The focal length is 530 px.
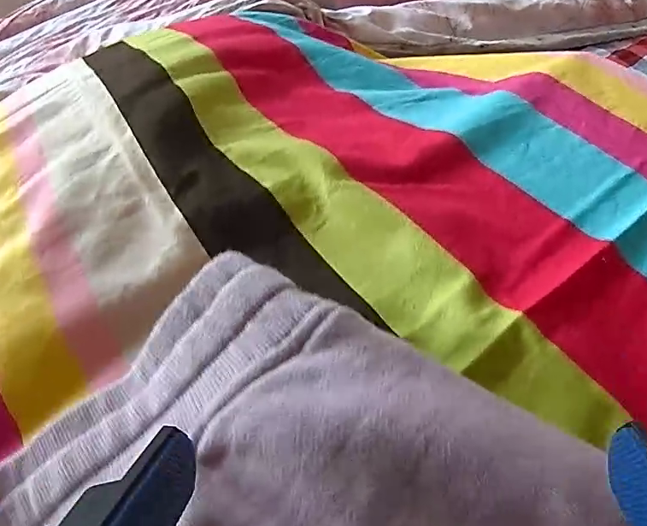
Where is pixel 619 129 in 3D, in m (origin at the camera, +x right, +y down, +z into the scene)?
(0.186, -0.089, 0.294)

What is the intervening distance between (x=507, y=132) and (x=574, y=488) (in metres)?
0.235

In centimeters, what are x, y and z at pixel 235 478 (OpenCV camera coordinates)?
(-2.6, 6.0, 13.9)

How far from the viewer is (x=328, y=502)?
13.2cm

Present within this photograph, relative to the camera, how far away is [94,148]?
329mm

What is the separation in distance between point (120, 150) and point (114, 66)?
14.1cm

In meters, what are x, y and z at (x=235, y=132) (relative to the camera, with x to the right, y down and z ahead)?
(-0.059, -0.086, 0.340)

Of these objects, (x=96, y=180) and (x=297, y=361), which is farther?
(x=96, y=180)

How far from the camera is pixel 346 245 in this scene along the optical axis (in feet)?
0.849

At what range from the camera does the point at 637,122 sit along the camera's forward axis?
0.972 ft

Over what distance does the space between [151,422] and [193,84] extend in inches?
11.00

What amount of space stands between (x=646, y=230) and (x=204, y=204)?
0.237 m

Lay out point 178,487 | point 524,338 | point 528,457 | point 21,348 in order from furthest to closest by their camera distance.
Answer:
point 21,348
point 524,338
point 528,457
point 178,487

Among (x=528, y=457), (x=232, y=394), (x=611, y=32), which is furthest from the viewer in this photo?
(x=611, y=32)

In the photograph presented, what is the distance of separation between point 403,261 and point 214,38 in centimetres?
30.2

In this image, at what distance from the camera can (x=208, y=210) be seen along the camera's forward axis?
284 mm

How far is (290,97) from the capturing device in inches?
14.96

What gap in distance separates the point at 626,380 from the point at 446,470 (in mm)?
109

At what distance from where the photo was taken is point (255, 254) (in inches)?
10.56

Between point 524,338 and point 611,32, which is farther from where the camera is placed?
point 611,32

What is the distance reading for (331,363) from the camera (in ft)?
0.511

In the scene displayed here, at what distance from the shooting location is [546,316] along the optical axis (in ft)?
0.695

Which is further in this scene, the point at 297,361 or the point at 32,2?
the point at 32,2
